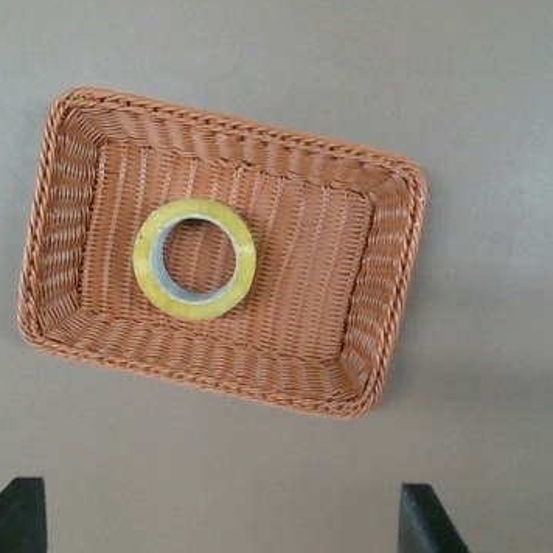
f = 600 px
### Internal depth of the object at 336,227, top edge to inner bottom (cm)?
5.9 cm

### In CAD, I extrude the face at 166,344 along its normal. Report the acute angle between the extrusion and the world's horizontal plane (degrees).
23 degrees

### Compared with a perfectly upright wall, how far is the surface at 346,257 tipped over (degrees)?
89 degrees

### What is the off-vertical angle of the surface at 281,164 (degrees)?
26 degrees

